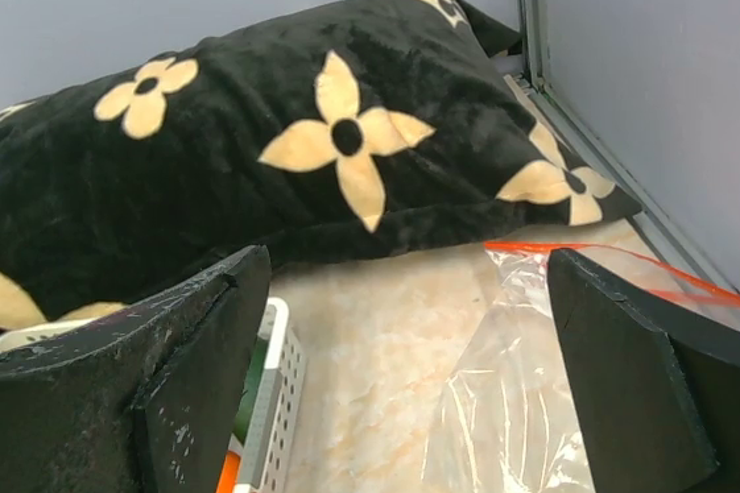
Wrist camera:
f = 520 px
**How far to the left or right of where the gripper is pointing is the white basket near [261, 473]? (in mm) Roughly is fine. Tell me briefly.**
103 mm left, more or less.

